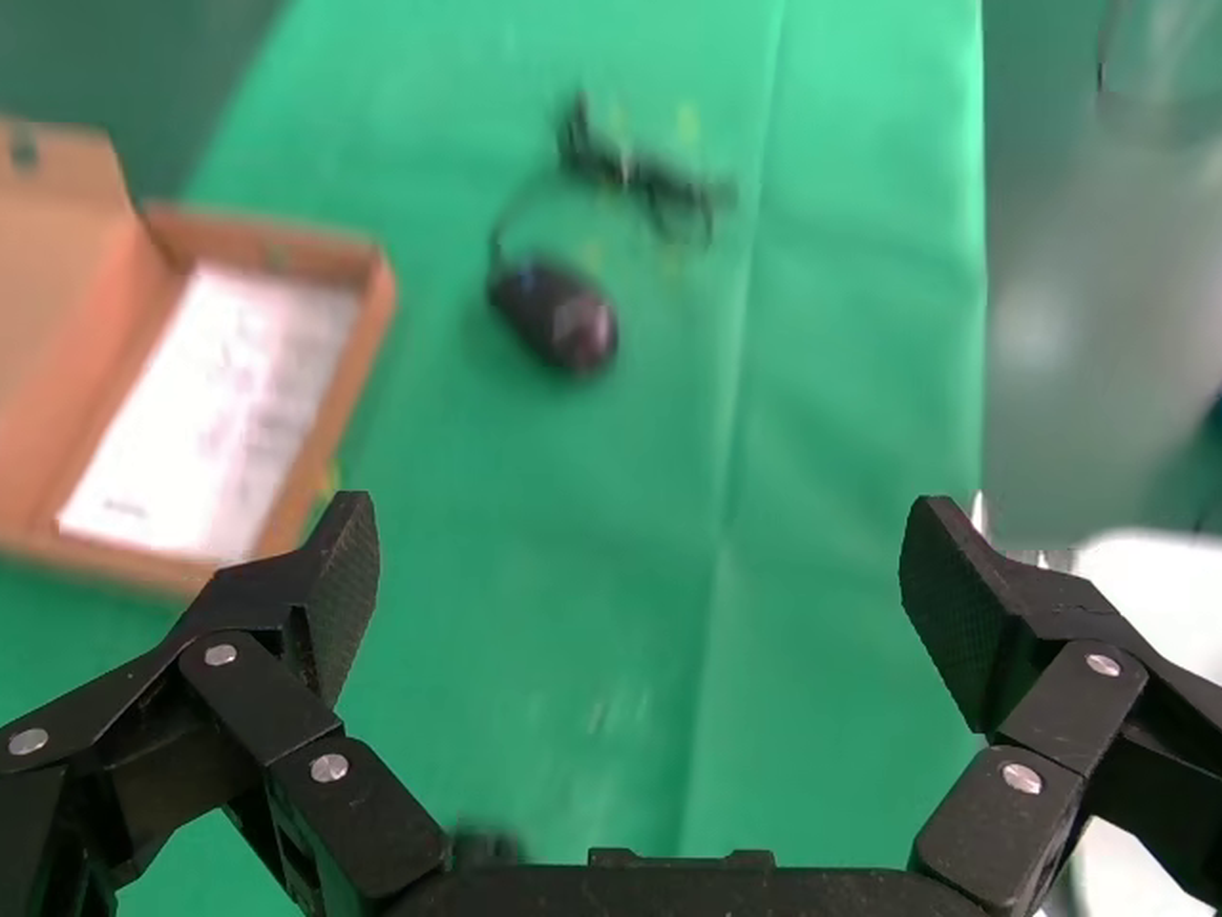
<question>Can you estimate how long the black mouse is?</question>
<answer>about 8.4 cm</answer>
<question>How wide is the black mouse where the fingers would close on it?</question>
<answer>about 5.3 cm</answer>
